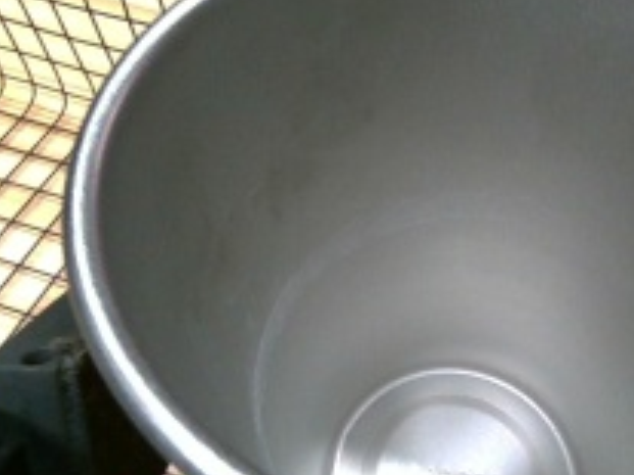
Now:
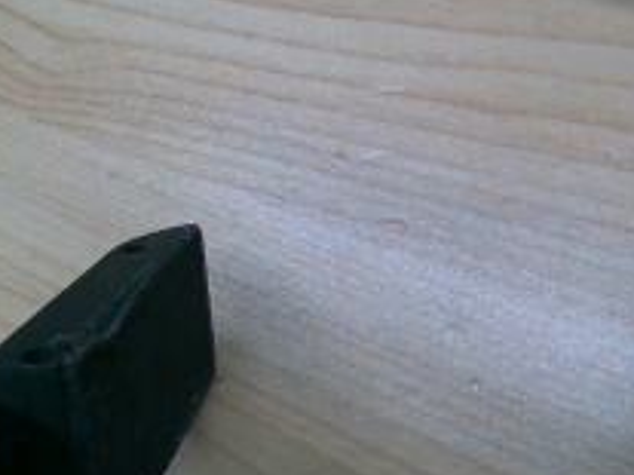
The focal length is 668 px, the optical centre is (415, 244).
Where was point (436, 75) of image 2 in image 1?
out of view
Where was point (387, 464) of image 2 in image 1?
out of view
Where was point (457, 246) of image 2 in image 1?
out of view
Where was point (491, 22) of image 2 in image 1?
out of view
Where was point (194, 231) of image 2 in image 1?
out of view
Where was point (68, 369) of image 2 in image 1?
on the gripper
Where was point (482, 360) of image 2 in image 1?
out of view
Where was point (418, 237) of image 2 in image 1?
out of view
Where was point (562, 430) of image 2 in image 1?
out of view
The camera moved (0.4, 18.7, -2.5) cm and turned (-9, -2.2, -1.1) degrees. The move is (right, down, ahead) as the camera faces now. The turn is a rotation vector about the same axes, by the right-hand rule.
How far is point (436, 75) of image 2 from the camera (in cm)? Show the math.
In image 1: out of view, so can't triangulate
Depth by eye ≈ 12.7 cm
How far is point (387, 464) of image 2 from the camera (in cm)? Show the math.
In image 1: out of view, so can't triangulate
Depth by eye ≈ 9.5 cm
